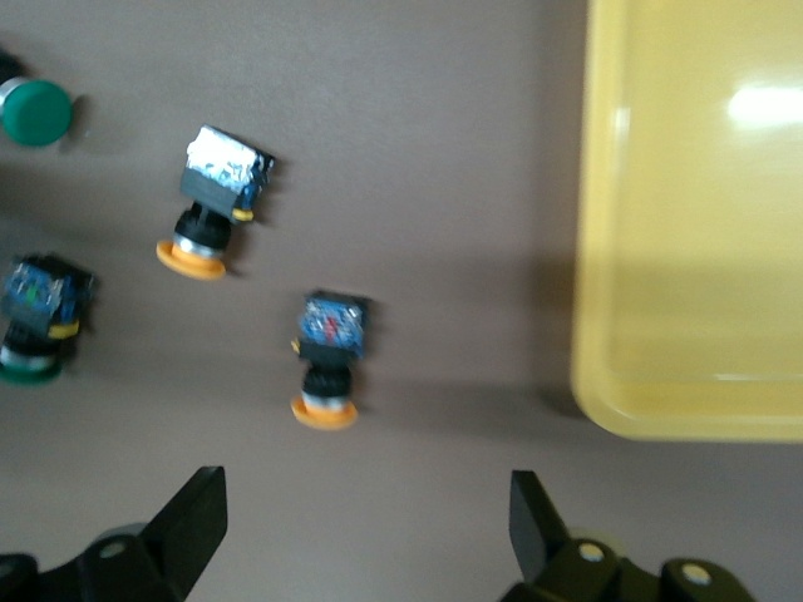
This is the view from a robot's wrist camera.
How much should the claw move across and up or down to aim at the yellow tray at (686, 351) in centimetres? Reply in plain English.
18cm right and 2cm up.
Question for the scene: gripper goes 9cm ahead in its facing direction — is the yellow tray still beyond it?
yes
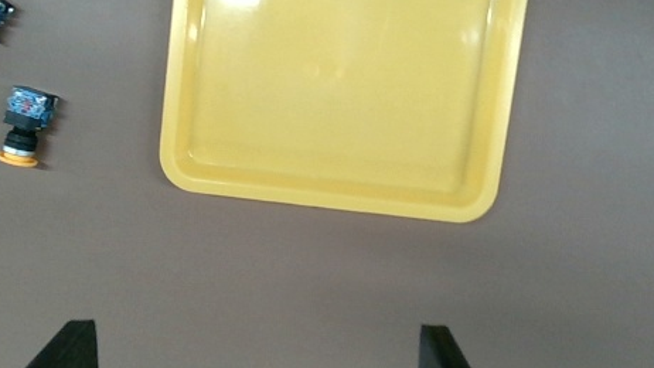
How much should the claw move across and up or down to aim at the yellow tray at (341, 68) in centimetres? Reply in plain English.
6cm right and 8cm up.
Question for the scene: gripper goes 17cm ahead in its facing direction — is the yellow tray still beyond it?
yes
